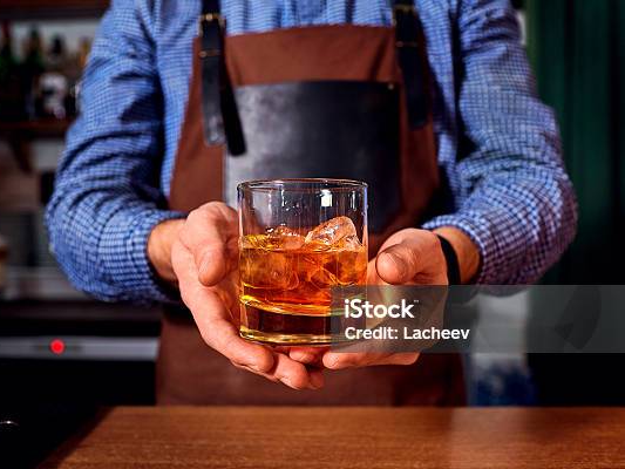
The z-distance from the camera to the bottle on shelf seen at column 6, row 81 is 11 ft.
